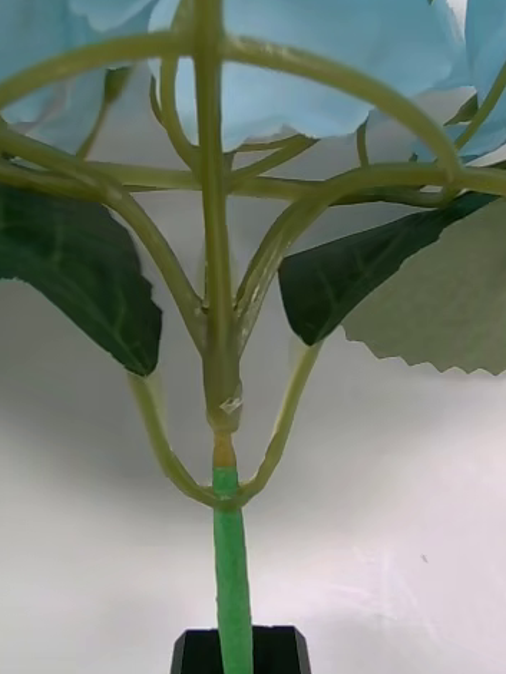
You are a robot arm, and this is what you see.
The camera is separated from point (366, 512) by 136 millimeters.
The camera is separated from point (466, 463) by 134 millimeters.
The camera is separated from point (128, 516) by 138 millimeters.
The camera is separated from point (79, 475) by 138 millimeters.
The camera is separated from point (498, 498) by 135 millimeters.
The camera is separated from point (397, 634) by 138 millimeters.
